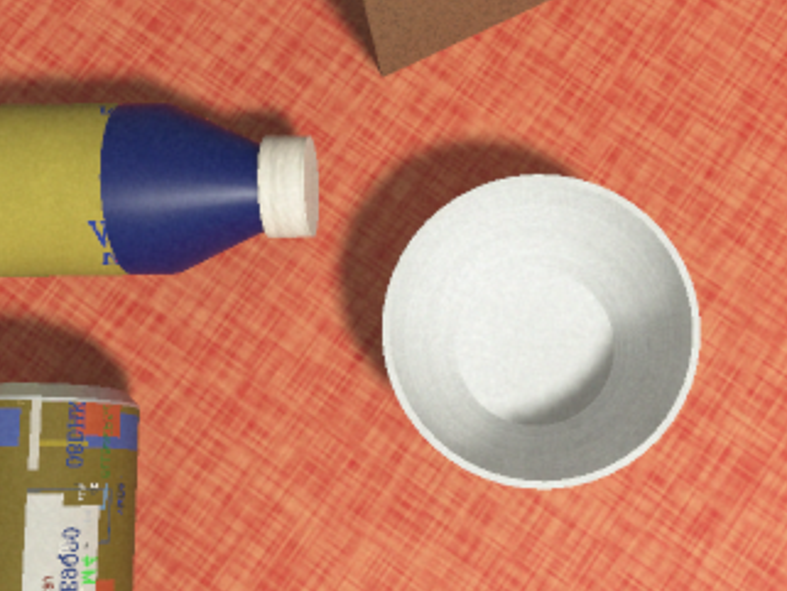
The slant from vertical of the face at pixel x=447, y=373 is 31°.
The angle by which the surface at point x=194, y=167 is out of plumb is 65°.
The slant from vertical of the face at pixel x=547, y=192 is 20°.
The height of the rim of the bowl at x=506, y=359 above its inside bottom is 3.7 cm.
